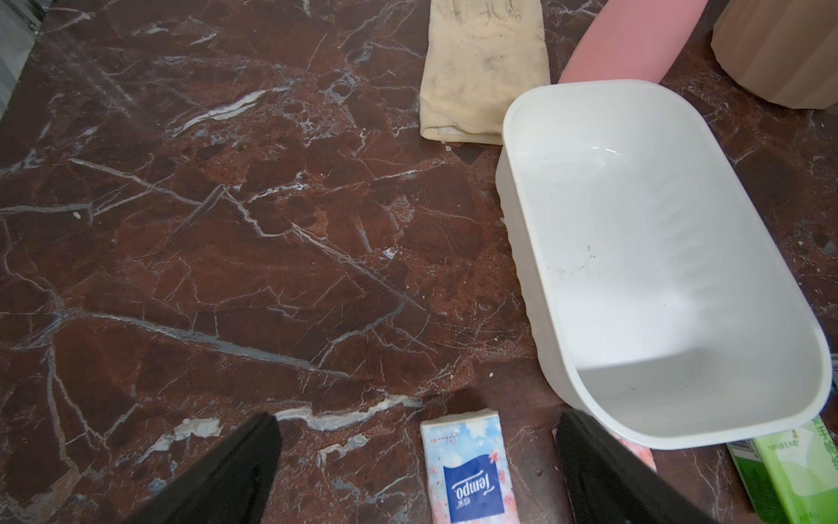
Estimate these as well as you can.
Is the dark blue label on the left or right of the gripper as seen in the photo? Answer: Right.
Looking at the image, how far left or right of the fingertips is the white storage box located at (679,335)? Answer in cm. Answer: Right 21 cm.
My camera shows the dark blue label; should I move up or down in this frame to point straight at it? Answer: Down.
